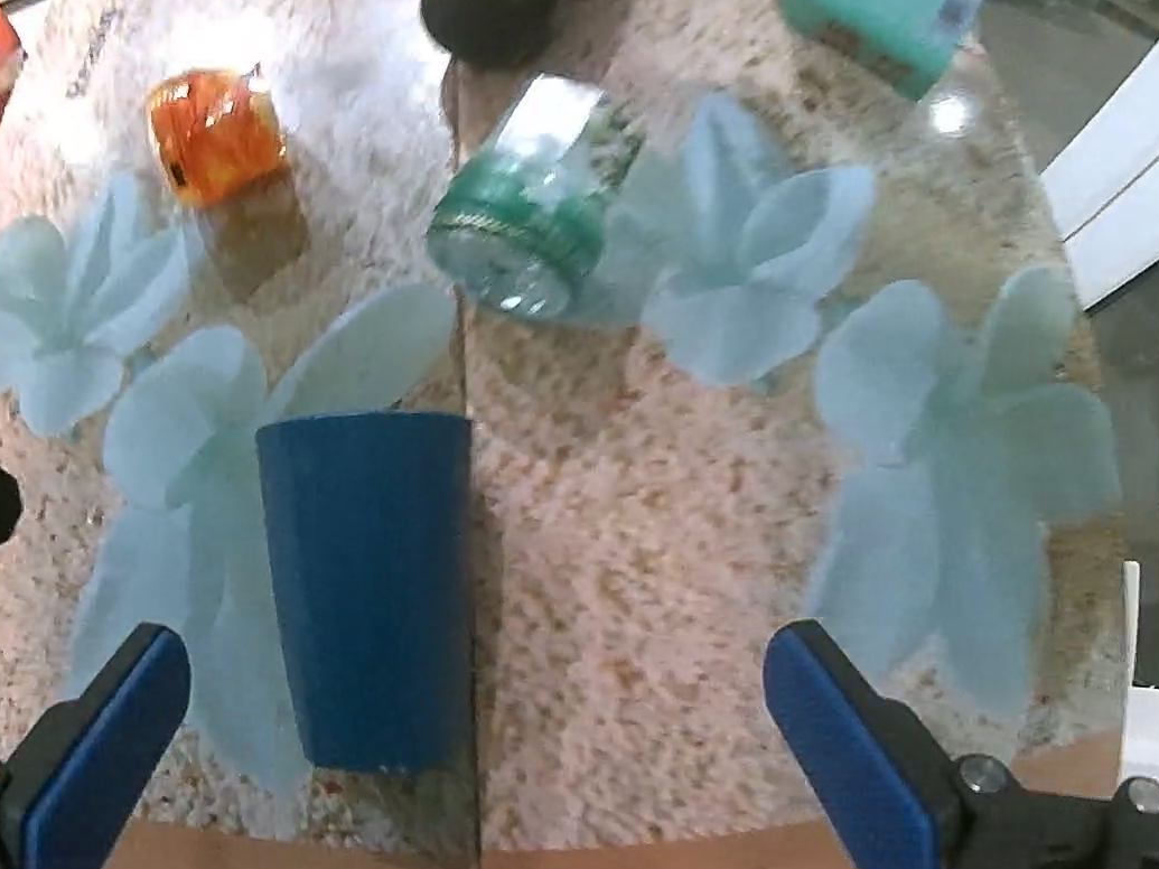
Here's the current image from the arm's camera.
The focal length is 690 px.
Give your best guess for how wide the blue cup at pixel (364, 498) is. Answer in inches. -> About 2.6in.
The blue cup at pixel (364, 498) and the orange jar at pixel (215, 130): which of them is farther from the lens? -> The farther one is the orange jar.
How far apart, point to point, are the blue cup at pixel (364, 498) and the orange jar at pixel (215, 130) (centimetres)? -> My estimate is 18.4cm.
